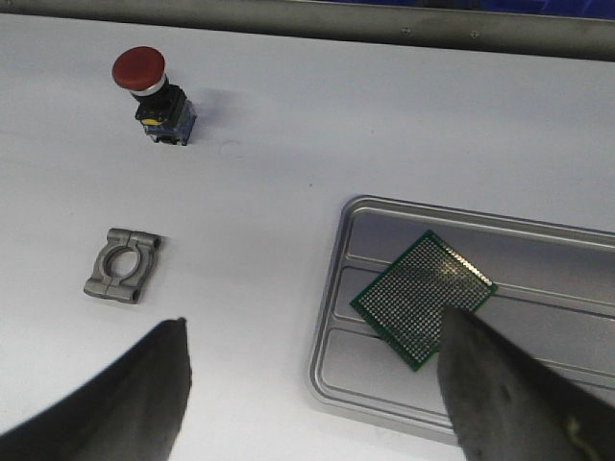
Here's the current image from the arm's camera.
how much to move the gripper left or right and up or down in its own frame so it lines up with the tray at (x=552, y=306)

Go 15.5 cm right and 9.0 cm down.

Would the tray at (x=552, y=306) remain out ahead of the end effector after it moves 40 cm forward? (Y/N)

N.

